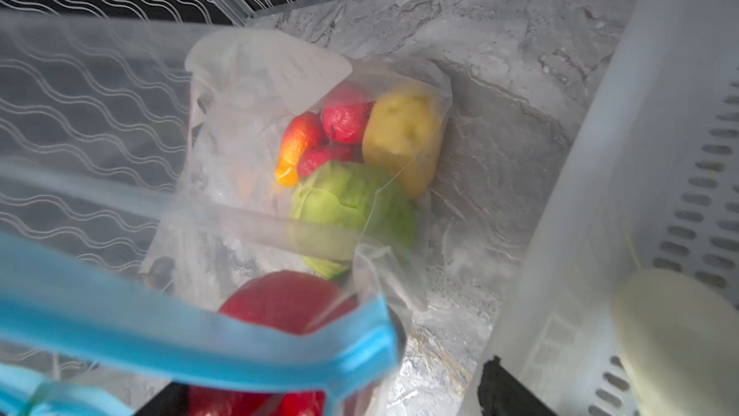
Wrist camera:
how much left or right till im lined up with the yellow potato
a) 2.0 inches left
b) 2.0 inches right
-> b
Describe the move, relative to the hand, that would put the fingertips at the red fruit at (339, 124).
a) 0.0 inches left; 1.9 inches up; 7.7 inches forward
b) 0.0 inches left; 1.9 inches down; 7.7 inches forward
-> a
If the end effector travels 4 inches straight along where it's pointed, does it stop short of the yellow potato?
a) Yes
b) No
-> a
What vertical correction in the tool frame aligns the tool tip with the yellow potato?
a) 1.7 inches up
b) 1.7 inches down
-> a
